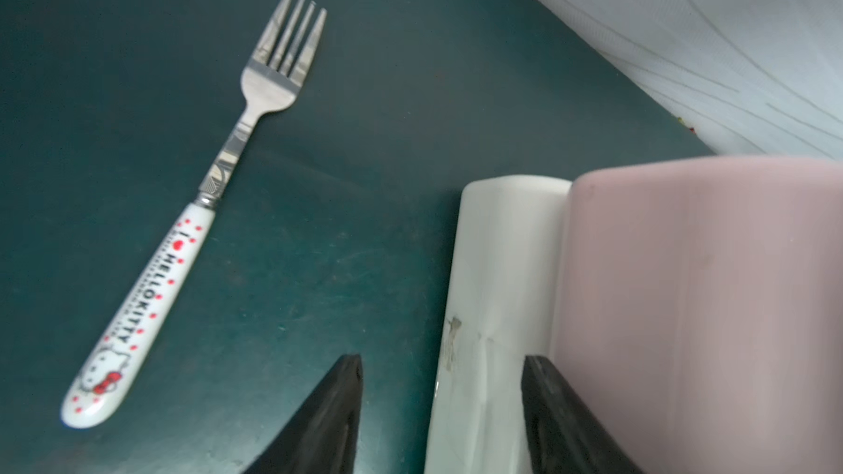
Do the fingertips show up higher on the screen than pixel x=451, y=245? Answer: No.
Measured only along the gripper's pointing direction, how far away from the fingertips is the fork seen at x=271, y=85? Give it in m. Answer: 0.100 m.
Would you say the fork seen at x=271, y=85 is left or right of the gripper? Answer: Left.
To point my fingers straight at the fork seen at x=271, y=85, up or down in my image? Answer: Up.
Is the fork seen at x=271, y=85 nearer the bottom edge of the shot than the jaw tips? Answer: No.
